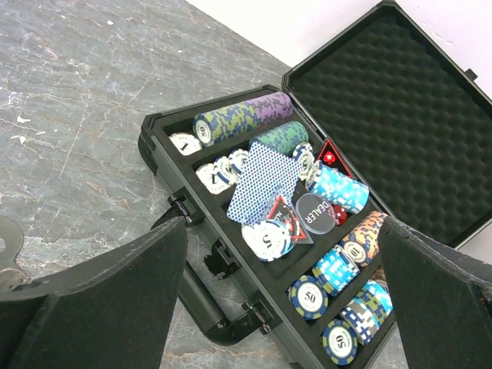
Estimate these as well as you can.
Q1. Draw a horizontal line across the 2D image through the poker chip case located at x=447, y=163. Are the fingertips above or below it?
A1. The fingertips appear below the poker chip case located at x=447, y=163 in the 2D image.

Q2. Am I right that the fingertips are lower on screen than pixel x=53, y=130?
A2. Yes.

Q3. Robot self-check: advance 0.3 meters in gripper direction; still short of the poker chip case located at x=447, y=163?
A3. no

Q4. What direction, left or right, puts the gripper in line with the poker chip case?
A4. Right, I think.

